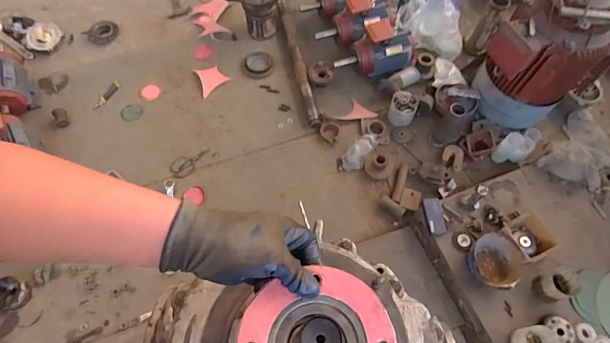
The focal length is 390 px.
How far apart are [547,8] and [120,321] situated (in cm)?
181.9

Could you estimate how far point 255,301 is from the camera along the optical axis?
1.303 feet

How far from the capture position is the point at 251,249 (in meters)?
0.364

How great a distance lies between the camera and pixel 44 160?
0.345 meters

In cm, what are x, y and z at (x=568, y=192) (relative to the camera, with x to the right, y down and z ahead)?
(101.4, 8.1, 148.9)

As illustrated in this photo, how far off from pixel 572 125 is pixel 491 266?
33.05 inches

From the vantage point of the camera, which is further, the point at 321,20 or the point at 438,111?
the point at 321,20

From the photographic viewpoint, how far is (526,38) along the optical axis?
52.36 inches

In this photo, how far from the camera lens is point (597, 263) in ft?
4.434

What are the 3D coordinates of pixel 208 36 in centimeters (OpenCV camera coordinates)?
(-48.1, -67.2, 192.0)

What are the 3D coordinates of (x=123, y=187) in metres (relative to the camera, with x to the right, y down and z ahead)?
(-0.171, 0.015, 0.363)

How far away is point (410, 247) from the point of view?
1.462 meters

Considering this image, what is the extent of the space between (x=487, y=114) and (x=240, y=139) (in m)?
1.079

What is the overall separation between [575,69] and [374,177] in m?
0.805

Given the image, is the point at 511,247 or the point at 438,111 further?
the point at 438,111

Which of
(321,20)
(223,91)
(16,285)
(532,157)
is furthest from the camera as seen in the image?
(321,20)

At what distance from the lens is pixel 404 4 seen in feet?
6.458

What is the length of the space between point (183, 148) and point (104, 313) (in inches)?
27.45

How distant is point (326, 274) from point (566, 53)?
136.6 centimetres

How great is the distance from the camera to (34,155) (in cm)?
34.4

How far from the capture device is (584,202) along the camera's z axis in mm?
1474

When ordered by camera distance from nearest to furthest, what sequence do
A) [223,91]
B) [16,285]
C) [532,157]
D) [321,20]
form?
[16,285]
[532,157]
[223,91]
[321,20]

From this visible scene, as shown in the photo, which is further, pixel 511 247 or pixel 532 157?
pixel 532 157
